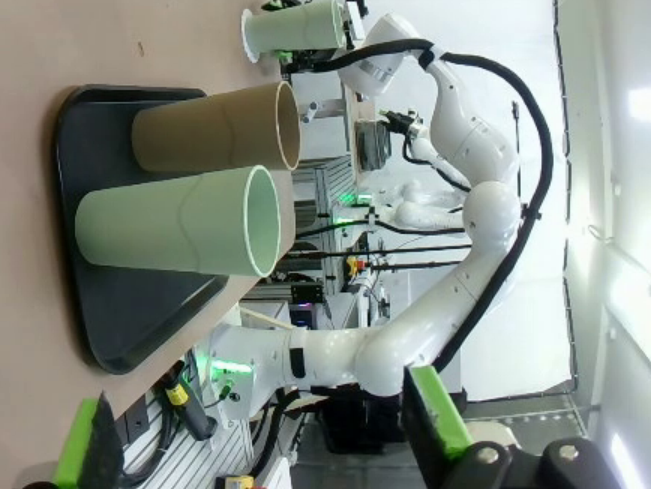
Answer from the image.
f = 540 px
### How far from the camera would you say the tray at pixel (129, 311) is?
52.3 cm.

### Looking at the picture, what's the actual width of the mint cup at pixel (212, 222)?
7.1 cm.

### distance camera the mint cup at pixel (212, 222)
38.4 cm.

